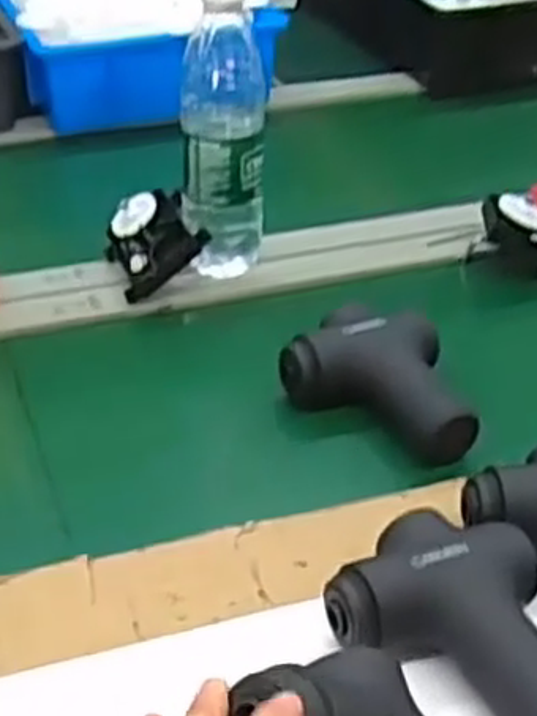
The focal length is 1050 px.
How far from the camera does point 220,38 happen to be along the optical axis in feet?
2.619

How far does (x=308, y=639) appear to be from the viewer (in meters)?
0.551

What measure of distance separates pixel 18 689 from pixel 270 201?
1.124 metres

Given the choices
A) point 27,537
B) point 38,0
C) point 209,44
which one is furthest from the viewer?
point 38,0

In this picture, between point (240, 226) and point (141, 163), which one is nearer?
point (240, 226)

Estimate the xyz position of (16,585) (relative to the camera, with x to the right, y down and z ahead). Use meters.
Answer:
(-0.142, 0.128, 0.574)

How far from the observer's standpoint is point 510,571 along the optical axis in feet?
1.773

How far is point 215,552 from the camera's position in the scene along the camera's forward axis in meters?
0.605

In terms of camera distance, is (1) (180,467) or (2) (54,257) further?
(2) (54,257)

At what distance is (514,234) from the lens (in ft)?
2.932

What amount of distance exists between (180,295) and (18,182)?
41.0cm

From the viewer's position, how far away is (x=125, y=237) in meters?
0.862

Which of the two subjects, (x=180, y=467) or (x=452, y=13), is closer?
(x=180, y=467)

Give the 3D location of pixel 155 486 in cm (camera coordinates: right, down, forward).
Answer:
(-10.5, 12.0, 96.6)

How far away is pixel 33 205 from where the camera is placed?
46.66 inches

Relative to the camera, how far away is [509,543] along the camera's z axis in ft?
1.818

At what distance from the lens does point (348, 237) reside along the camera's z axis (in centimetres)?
91.8

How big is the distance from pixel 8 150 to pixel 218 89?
413 millimetres

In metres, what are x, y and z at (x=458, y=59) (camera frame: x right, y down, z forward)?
(0.208, -0.326, 1.235)

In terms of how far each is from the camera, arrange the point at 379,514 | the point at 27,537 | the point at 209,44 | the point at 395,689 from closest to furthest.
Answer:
the point at 395,689 < the point at 379,514 < the point at 209,44 < the point at 27,537

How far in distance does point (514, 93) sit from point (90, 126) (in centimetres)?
50.1

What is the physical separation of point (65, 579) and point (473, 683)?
232 mm

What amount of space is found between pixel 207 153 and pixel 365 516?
1.077 ft
